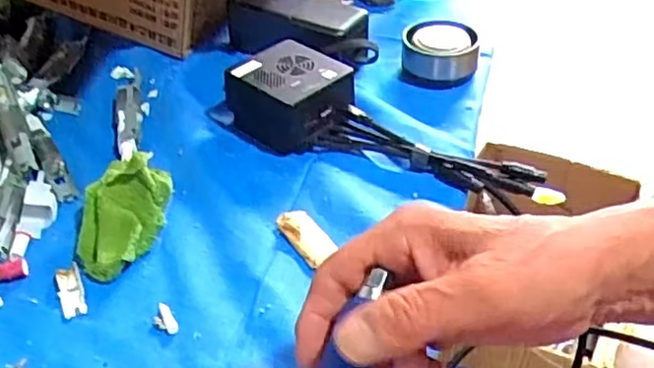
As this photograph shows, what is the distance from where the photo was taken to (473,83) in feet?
1.901

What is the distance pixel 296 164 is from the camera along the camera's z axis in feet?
1.649

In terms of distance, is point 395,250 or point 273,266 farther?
point 273,266

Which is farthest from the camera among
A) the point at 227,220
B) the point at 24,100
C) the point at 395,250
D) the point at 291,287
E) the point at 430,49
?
the point at 430,49

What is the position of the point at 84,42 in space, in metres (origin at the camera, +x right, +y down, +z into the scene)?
(-0.234, -0.136, 0.642)

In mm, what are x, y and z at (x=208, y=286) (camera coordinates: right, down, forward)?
(-73, 63, 411)

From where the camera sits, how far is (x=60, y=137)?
53.1 cm

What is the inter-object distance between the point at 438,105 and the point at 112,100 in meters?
0.275

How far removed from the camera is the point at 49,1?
631 mm

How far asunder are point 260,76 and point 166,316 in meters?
0.205

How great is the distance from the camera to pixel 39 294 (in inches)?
16.01

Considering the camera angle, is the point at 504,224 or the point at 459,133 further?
the point at 459,133

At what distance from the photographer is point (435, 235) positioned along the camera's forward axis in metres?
0.275

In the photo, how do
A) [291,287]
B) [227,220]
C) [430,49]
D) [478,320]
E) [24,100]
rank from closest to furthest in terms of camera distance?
[478,320] → [291,287] → [227,220] → [24,100] → [430,49]

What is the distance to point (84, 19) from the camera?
63.2cm

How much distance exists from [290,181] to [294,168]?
14mm

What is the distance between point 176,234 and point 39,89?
0.202 meters

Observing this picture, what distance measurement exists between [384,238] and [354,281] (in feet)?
0.078

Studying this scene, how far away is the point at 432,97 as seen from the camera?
1.881 ft

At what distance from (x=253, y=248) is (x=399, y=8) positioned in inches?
14.62

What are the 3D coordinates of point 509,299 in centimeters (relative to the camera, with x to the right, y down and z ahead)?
(6.9, 4.4, 25.2)

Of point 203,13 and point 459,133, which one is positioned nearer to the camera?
point 459,133

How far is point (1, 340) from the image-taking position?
1.248 ft
